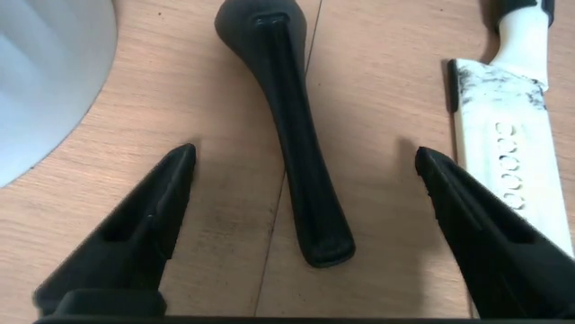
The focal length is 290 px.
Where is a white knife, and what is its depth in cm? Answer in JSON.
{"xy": [517, 135], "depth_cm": 14.4}
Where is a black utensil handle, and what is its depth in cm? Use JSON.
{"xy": [292, 135], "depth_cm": 13.2}
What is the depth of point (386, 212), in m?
0.140
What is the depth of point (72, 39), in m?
0.122
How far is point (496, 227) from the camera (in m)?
0.082
